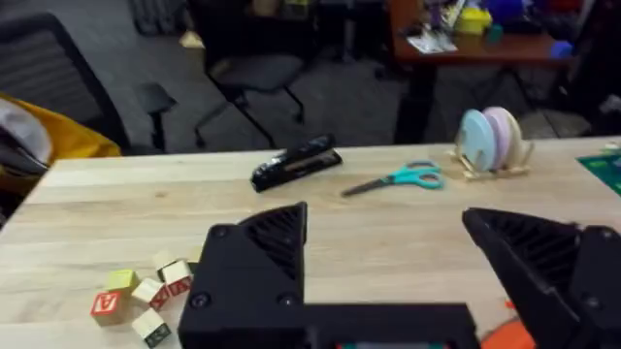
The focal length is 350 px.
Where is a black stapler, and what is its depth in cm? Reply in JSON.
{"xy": [313, 156], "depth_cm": 67.3}
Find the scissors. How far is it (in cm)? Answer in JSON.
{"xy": [419, 174], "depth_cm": 62.9}
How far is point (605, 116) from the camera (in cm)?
192.7
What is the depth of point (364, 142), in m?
2.170
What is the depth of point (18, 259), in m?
0.529
